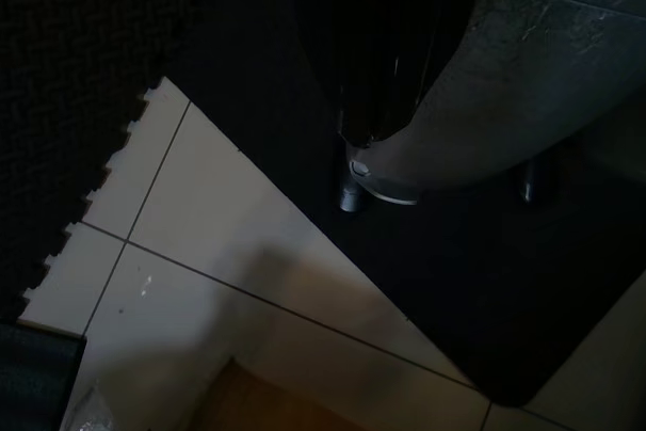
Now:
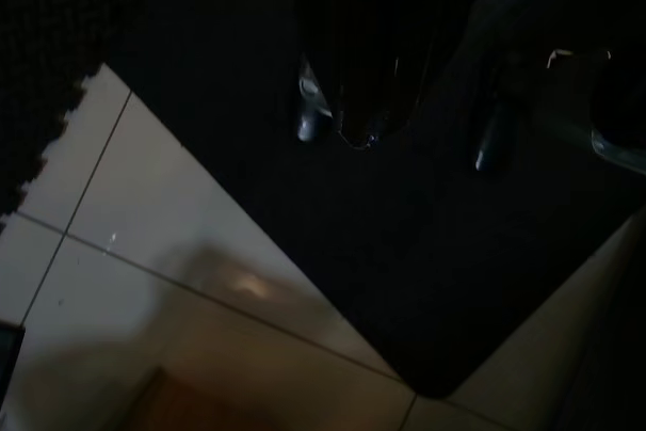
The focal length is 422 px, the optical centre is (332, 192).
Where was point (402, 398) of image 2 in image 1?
[478, 405]
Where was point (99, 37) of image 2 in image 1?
[162, 50]
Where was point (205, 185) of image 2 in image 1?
[261, 186]
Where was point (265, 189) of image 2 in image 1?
[321, 188]
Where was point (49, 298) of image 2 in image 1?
[111, 307]
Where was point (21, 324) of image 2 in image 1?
[83, 334]
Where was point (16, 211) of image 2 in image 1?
[81, 220]
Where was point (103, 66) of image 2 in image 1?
[164, 79]
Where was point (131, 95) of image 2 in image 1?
[190, 104]
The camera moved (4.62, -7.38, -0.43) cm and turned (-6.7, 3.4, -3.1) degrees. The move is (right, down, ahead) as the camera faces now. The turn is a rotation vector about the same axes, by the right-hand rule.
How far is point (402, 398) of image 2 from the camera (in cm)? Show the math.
Match in image 1: (478, 405)
Lens distortion: small
Without the rotation = (478, 405) rotated by (6.7, -3.4, 3.1) degrees = (434, 350)
Parallax in y = 350 − 398 = -48 px
Pixels from centre = 350 − 192 = 158 px
Depth = (focal length × move down − pixels from centre × move ahead) / parallax = (422 × (-7.38) − 158 × (-0.43)) / (-48) = (-3114.36 − (-67.94)) / (-48) = -3046.42 / (-48) = 63.5 cm
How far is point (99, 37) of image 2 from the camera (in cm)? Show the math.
Match in image 1: (162, 50)
Lens distortion: small
Without the rotation = (162, 50) rotated by (6.7, -3.4, 3.1) degrees = (133, -23)
Parallax in y = -23 − 37 = -60 px
Pixels from centre = -23 − 192 = -215 px
Depth = (focal length × move down − pixels from centre × move ahead) / parallax = (422 × (-7.38) − (-215) × (-0.43)) / (-60) = (-3114.36 − 92.45) / (-60) = -3206.81 / (-60) = 53.4 cm
